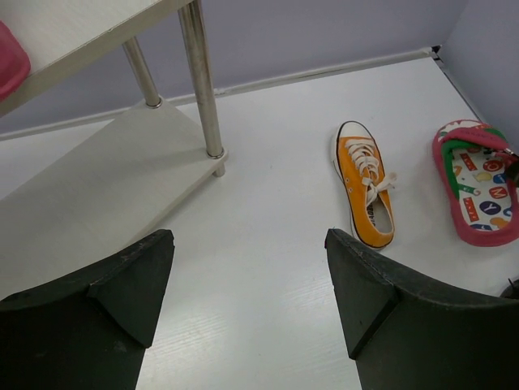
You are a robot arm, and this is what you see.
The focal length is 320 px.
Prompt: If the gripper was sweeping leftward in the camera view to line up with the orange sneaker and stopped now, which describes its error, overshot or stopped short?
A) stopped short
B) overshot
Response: B

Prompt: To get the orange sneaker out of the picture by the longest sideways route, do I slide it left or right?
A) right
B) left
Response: B

